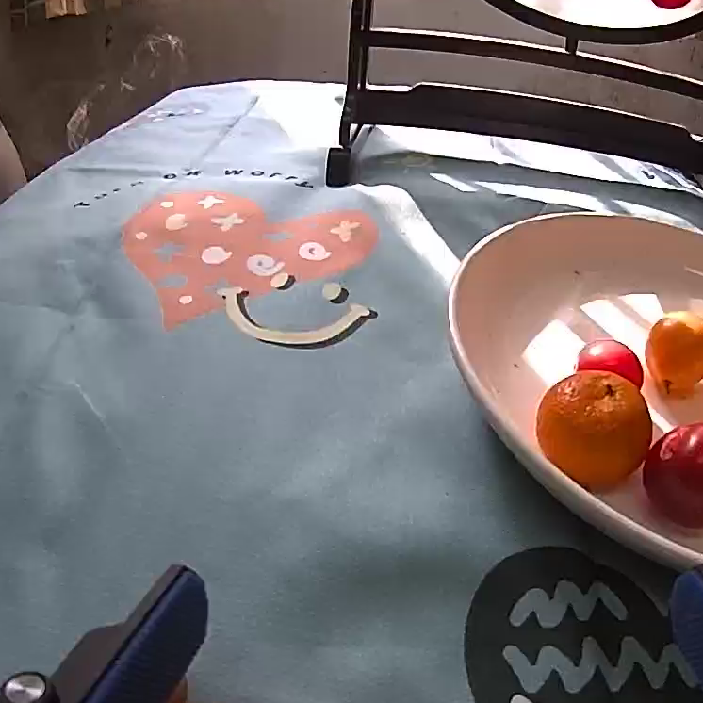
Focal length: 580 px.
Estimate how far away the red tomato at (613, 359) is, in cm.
25.0
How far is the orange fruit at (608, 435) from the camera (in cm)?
21.0
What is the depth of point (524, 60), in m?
0.41
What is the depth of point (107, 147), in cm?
41.7
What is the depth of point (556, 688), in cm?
16.6
